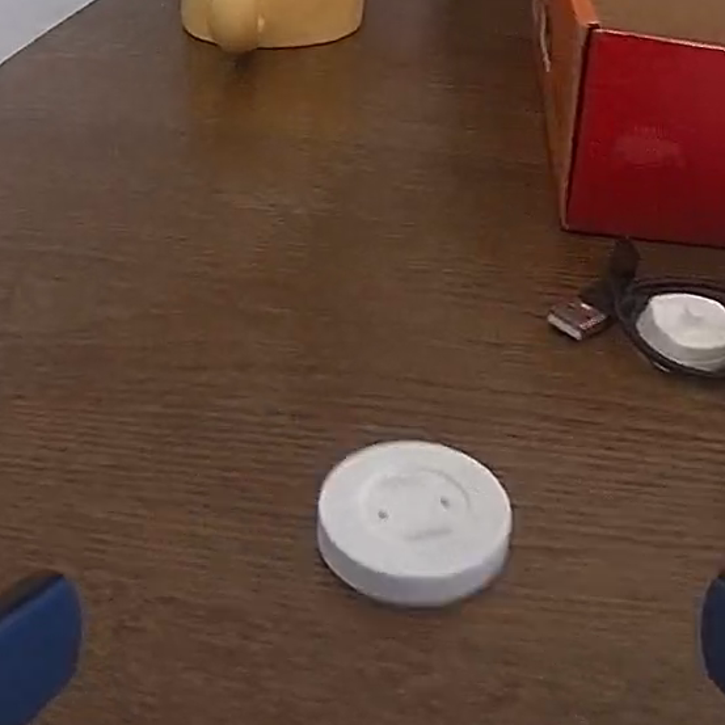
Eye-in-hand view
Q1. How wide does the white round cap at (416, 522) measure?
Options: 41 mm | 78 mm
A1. 41 mm

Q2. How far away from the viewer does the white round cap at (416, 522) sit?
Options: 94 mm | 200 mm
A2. 200 mm

